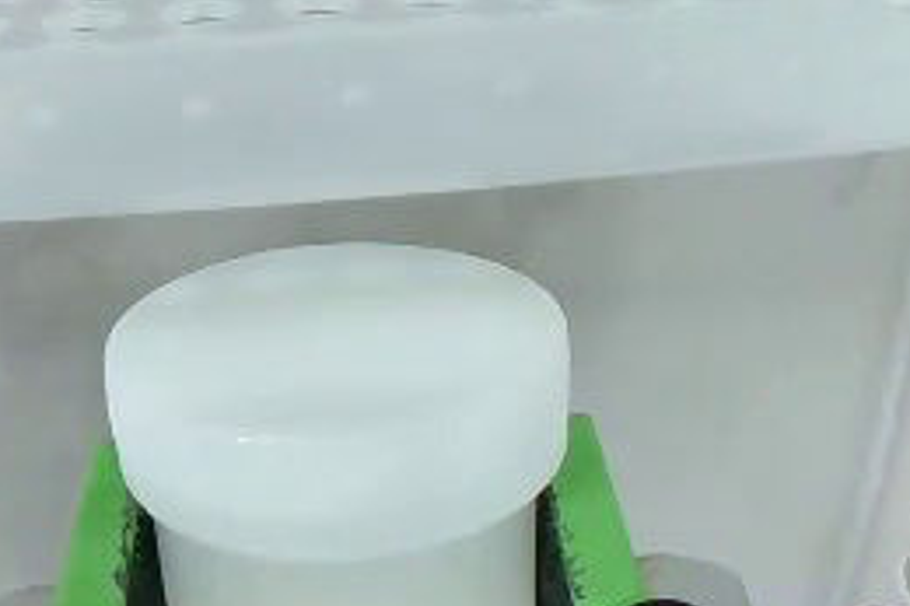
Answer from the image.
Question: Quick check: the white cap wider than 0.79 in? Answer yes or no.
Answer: yes

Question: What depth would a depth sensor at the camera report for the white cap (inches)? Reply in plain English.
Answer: The camera sees the white cap at a depth of 4.9 in.

